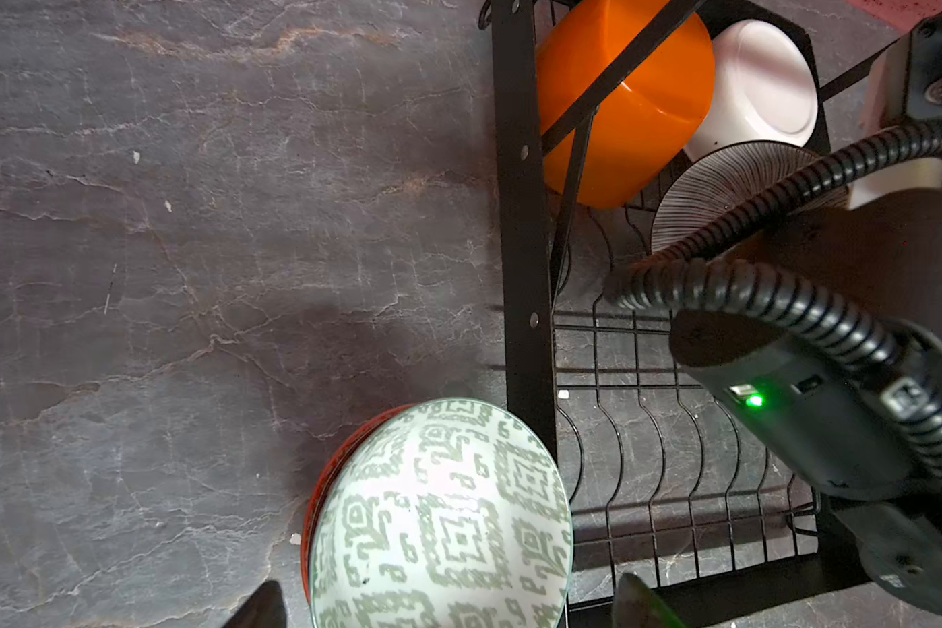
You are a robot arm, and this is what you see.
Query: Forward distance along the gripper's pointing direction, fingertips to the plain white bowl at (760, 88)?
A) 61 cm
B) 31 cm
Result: B) 31 cm
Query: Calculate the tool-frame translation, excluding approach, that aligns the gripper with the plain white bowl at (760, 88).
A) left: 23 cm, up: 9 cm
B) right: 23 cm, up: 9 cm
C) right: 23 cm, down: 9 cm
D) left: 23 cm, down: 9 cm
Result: B) right: 23 cm, up: 9 cm
